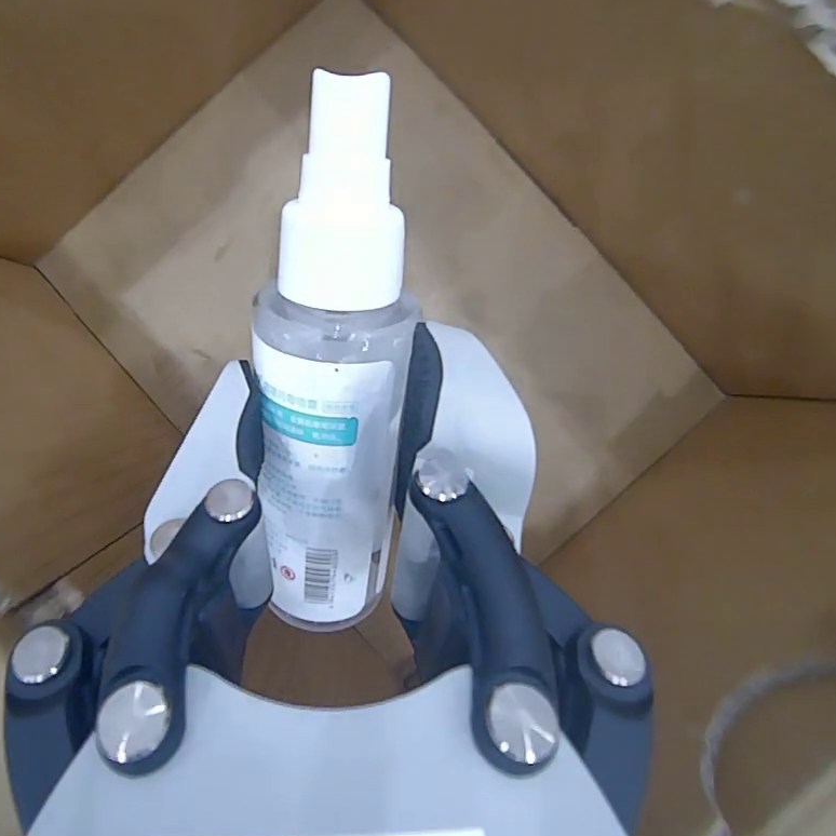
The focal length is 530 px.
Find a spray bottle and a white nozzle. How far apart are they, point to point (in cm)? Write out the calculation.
Spray bottle: pixel (337, 320), depth ≈ 10.7 cm
White nozzle: pixel (341, 253), depth ≈ 10.3 cm
Offset across the image ≈ 1.3 cm
Depth offset = 10.7 − 10.3 = 0.4 cm
Total distance = √(offset across the image² + depth offset²) = √(1.3² + 0.4²) = 1.4 cm
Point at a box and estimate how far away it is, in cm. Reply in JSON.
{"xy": [1, 181], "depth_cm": 21.2}
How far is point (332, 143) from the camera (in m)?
0.100
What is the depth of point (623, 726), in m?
0.067
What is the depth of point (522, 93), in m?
0.227
